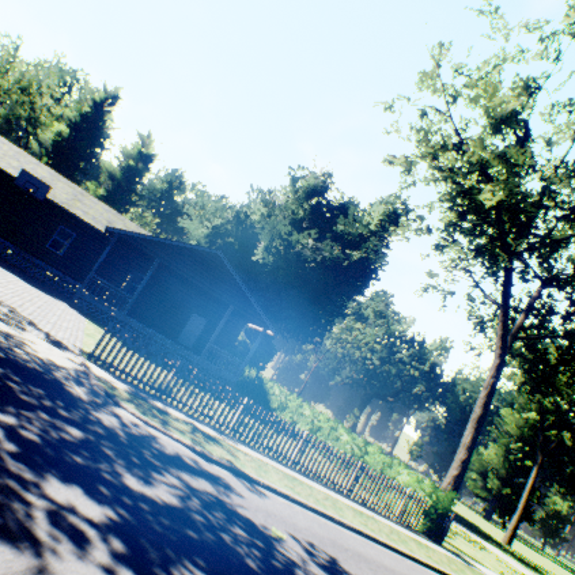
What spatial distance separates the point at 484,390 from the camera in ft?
68.9

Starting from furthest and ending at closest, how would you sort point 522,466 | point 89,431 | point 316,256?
point 522,466, point 316,256, point 89,431

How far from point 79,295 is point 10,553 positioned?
795 inches

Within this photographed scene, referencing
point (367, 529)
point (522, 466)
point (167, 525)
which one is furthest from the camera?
point (522, 466)

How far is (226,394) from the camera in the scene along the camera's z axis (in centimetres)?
1344

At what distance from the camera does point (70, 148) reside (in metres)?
54.6

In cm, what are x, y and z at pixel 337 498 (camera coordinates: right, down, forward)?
(149, 650, 1375)

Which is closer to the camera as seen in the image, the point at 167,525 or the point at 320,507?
the point at 167,525

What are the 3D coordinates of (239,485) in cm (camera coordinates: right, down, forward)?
(-104, 417, 918)

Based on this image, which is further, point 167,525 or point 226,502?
point 226,502

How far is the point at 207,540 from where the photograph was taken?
5800 millimetres

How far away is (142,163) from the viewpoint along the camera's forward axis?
6397 centimetres

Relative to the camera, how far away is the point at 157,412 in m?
10.5

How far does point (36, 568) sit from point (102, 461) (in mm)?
2787

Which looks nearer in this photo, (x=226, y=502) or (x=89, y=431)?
(x=89, y=431)

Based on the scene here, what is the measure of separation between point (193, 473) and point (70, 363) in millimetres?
4450

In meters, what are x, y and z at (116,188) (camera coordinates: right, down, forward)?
(-24.88, -14.37, 60.63)

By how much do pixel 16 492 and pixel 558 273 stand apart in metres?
28.1

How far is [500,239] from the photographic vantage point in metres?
22.0

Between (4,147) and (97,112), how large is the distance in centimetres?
3462

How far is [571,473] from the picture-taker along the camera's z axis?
2573 inches

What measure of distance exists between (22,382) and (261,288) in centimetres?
3642

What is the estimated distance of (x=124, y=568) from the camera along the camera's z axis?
4.13 m
